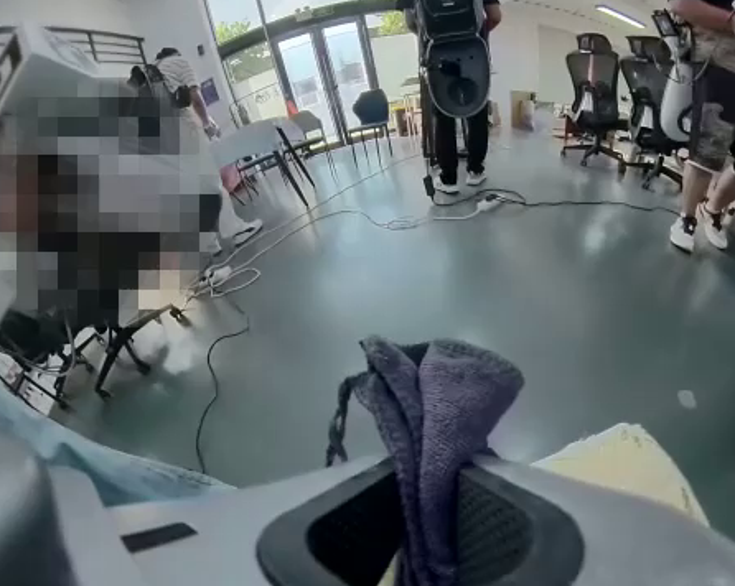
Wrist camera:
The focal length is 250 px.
| pixel (332,163)-the cloth located at (429,395) closer to camera | cloth located at (429,395) |
| sensor-to-pixel (574,168) distance (m) | 1.543 |
| pixel (350,221) camera depth (m) | 1.524 |
| line length pixel (416,185) to the cloth located at (429,395) (m) | 1.911 |
| greater camera distance (pixel (648,372), pixel (416,185)) | pixel (416,185) |
| distance between pixel (574,168) and pixel (381,381) (m) | 2.471 |
